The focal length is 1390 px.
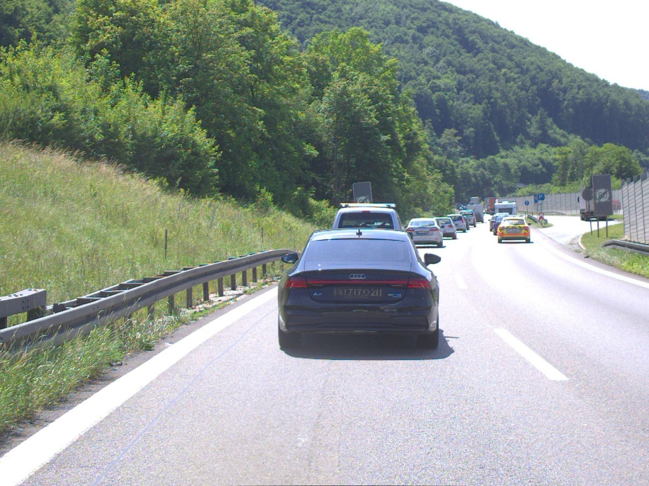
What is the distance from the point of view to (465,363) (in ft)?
48.7

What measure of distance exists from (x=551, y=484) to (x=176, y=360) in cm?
761

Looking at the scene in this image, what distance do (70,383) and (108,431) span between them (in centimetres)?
143

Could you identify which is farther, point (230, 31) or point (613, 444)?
point (230, 31)

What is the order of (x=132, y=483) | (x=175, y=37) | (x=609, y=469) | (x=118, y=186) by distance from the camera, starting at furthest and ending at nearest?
(x=175, y=37) → (x=118, y=186) → (x=609, y=469) → (x=132, y=483)

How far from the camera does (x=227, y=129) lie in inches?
2949

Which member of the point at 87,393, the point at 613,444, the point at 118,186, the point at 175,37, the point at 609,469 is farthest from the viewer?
the point at 175,37

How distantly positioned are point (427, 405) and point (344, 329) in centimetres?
375

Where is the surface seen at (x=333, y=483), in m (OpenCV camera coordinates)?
(0.05, 1.39, 8.05)

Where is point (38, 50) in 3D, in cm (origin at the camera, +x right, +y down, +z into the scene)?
(-1328, -894, 6473)

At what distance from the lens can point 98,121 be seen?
6475 centimetres

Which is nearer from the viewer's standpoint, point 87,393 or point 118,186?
point 87,393

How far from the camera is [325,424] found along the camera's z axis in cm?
1044

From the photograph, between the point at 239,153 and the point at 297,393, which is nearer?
the point at 297,393

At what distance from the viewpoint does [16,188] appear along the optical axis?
1336 inches

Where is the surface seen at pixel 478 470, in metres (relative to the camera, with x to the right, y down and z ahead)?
(0.95, 1.40, 8.58)

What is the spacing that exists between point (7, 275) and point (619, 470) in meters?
17.5

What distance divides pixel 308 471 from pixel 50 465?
1.64 meters

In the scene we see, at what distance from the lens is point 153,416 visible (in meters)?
10.9

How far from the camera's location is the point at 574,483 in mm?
8053

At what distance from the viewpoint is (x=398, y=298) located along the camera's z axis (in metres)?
15.2

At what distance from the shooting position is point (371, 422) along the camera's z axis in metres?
10.5

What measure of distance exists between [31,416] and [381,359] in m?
5.69
